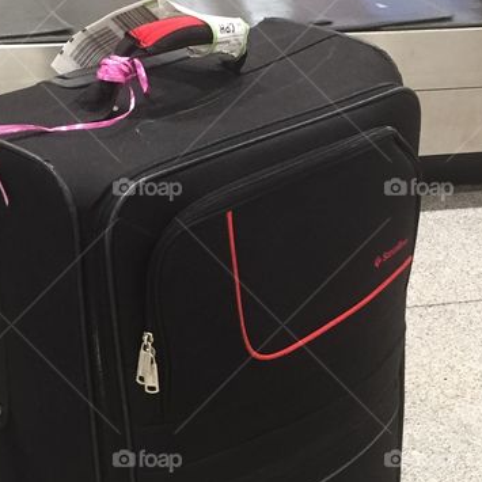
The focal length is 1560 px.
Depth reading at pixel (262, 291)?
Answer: around 1.94m
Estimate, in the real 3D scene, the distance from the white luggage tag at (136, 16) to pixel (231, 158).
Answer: around 0.25m
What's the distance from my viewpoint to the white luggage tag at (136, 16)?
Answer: around 1.99m
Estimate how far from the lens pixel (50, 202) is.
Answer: around 1.84m
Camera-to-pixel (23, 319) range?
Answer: around 1.91m
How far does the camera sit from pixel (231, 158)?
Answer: around 1.89m
